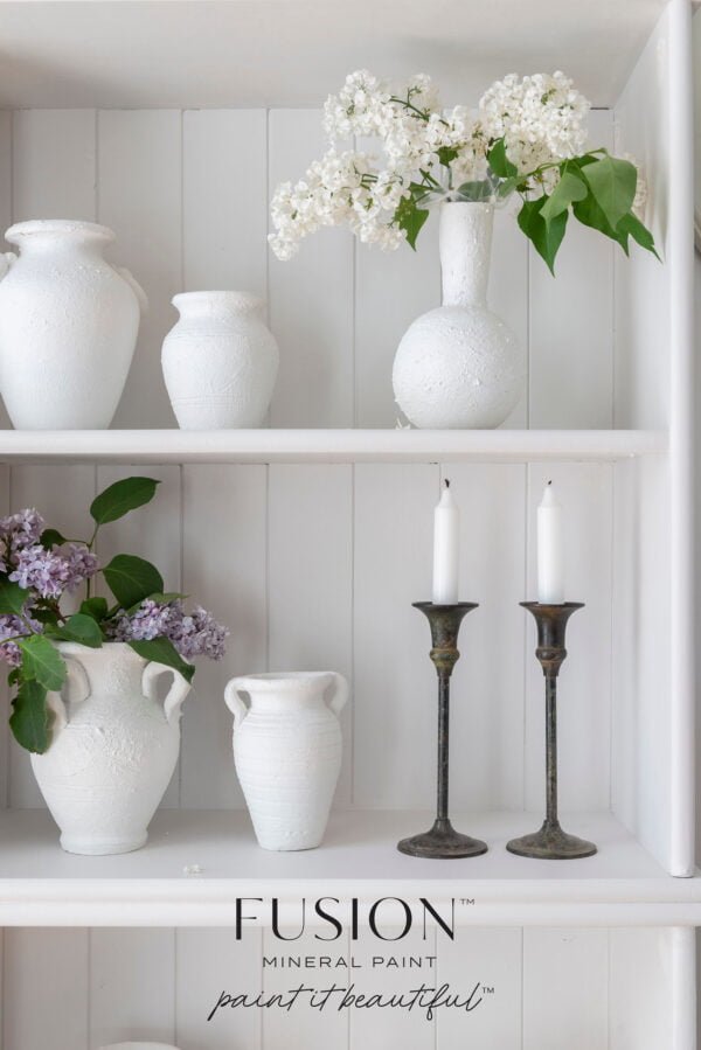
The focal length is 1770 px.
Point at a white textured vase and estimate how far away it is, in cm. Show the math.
Position in the image: (460, 338)
Opposite edges: (453, 426), (470, 204)
Apparent size = sqrt((470 - 453)^2 + (426 - 204)^2) = 223 px
Actual size: about 20.4 cm
Distance = focal length * actual size / apparent size = 1770 * 20.4 / 223 = 161.9 cm
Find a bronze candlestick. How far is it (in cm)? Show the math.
Position in the image: (444, 669)
Opposite edges: (442, 856), (444, 606)
Apparent size = sqrt((444 - 442)^2 + (856 - 606)^2) = 250 px
Actual size: about 23.3 cm
Distance = focal length * actual size / apparent size = 1770 * 23.3 / 250 = 165.0 cm
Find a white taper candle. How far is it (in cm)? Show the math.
Position in the image: (446, 549)
Opposite edges: (445, 604), (448, 481)
Apparent size = sqrt((448 - 445)^2 + (604 - 481)^2) = 123 px
Actual size: about 11.5 cm
Distance = focal length * actual size / apparent size = 1770 * 11.5 / 123 = 165.5 cm
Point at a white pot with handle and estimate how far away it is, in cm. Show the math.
Position in the image: (109, 748)
Opposite edges: (95, 853), (123, 642)
Apparent size = sqrt((123 - 95)^2 + (853 - 642)^2) = 213 px
Actual size: about 19.6 cm
Distance = focal length * actual size / apparent size = 1770 * 19.6 / 213 = 162.9 cm
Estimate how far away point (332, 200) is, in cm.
160.8
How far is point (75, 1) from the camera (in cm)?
157.6
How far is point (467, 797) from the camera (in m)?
1.818
